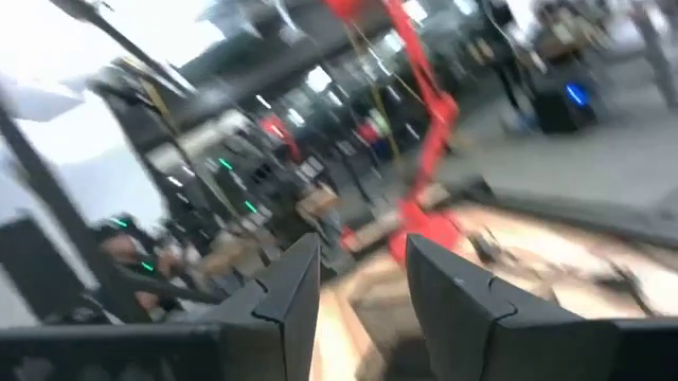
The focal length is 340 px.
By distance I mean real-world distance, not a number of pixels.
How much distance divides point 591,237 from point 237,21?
4.533m

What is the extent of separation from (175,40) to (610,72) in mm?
4494

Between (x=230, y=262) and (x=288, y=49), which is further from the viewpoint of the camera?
(x=288, y=49)

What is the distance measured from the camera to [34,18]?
259.2cm

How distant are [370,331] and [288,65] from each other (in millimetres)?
4364

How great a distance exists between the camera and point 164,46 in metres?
3.975

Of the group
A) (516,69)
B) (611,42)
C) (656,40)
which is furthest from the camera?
(516,69)

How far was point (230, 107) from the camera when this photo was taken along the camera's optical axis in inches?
166.28

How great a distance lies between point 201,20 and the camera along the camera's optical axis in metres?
4.057

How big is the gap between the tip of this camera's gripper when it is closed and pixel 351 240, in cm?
75.1

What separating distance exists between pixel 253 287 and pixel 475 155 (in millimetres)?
4361

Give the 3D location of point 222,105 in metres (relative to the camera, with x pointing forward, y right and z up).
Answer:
(4.196, -1.406, 1.013)

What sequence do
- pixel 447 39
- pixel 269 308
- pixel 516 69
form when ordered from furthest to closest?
pixel 447 39 → pixel 516 69 → pixel 269 308

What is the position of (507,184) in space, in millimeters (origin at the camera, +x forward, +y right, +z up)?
(2852, 1411, 30)

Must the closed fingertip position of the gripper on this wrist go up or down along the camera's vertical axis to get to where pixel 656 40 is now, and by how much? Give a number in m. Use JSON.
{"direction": "up", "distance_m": 1.124}

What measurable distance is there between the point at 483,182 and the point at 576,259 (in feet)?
1.203

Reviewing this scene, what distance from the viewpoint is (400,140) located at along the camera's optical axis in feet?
15.601

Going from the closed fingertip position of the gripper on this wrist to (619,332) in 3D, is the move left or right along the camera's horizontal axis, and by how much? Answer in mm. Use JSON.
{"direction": "right", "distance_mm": 20}

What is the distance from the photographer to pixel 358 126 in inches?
180.92

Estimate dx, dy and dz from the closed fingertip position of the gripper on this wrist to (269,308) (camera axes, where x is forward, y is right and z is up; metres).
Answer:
(-0.048, -0.023, -0.003)

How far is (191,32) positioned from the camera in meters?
4.036

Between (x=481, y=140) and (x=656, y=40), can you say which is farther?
(x=481, y=140)

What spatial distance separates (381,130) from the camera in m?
4.628

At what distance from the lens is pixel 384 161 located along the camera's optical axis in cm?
473.3

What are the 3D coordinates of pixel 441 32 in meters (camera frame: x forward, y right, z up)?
(4.387, 1.319, 1.999)

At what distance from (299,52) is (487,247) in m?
4.321

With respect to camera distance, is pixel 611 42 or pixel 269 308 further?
pixel 611 42
